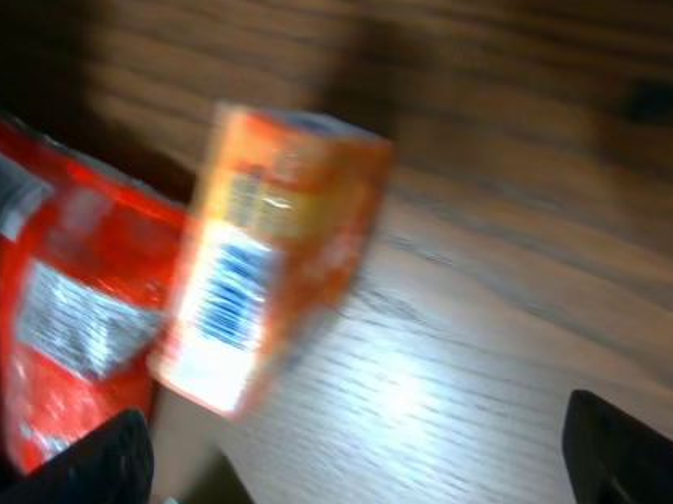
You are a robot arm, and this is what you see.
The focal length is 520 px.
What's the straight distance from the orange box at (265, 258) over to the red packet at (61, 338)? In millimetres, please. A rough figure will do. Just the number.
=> 93
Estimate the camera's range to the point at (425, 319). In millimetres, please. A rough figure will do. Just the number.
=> 161
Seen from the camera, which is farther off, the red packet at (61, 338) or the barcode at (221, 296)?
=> red packet
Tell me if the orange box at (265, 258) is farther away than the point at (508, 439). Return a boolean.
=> False
